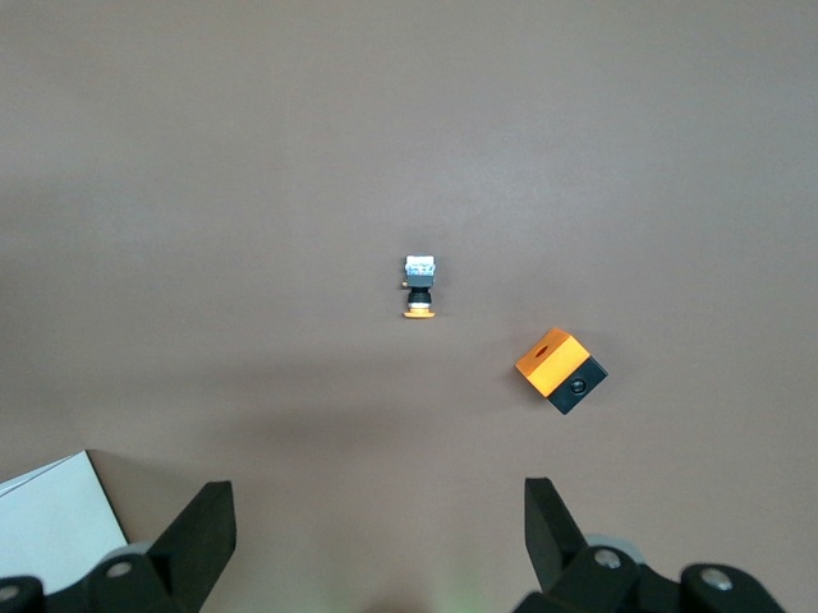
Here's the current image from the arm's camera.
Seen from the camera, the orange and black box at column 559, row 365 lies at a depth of 57cm.
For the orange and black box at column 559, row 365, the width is 9cm.
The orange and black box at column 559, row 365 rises 8cm from the table.
